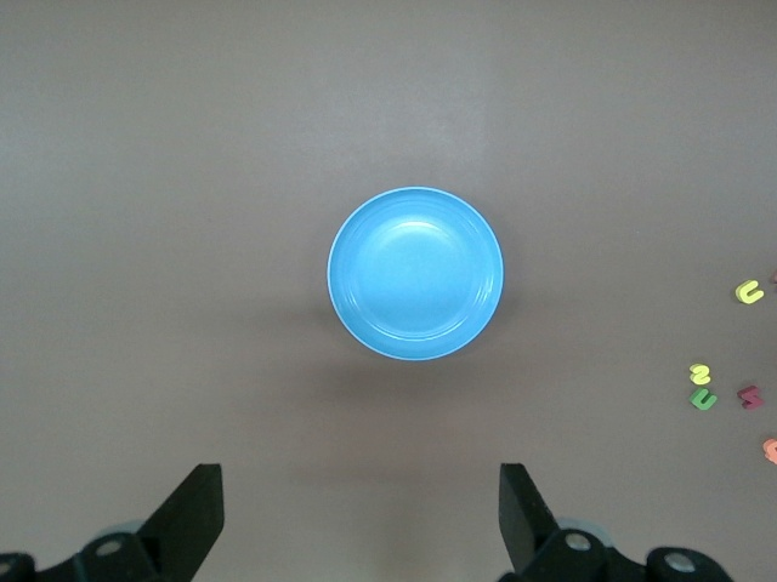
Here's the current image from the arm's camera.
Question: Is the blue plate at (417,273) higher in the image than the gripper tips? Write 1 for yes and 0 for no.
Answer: 1

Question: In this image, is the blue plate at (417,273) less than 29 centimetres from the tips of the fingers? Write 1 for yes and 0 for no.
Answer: 0

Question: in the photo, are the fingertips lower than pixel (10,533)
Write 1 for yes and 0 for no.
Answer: 0

